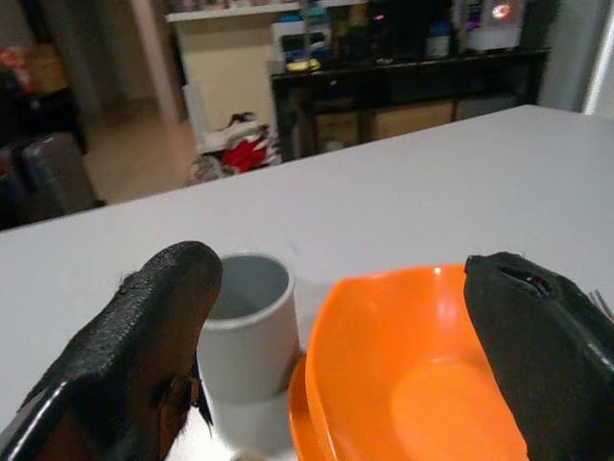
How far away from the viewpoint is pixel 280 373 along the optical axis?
0.282 metres

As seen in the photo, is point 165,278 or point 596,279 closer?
point 165,278

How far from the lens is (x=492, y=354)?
8.3cm

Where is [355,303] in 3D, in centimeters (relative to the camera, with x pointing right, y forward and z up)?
(3.2, 28.2, -5.1)

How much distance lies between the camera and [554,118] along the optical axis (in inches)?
34.52

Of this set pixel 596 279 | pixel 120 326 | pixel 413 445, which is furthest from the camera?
pixel 596 279

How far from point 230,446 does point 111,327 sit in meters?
0.229

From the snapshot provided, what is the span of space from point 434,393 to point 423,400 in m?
0.010

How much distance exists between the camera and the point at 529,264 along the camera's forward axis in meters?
0.085

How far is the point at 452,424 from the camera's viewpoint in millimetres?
252

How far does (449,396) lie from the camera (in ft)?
0.883

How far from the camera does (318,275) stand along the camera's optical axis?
40.9 cm

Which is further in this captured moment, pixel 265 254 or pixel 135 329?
pixel 265 254

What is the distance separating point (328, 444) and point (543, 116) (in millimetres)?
943

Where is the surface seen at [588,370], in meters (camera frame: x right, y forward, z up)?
(0.044, 0.062, -0.022)

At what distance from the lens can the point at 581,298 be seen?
70 mm

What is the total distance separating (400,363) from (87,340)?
260 millimetres

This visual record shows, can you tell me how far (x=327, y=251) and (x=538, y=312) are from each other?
379mm

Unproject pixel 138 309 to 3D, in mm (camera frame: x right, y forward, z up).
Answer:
(-29, 65, -13)

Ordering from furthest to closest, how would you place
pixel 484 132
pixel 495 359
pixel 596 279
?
pixel 484 132
pixel 596 279
pixel 495 359

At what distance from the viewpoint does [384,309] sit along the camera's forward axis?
0.961 ft

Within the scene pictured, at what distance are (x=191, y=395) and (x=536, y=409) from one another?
65 mm

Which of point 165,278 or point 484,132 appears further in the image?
point 484,132
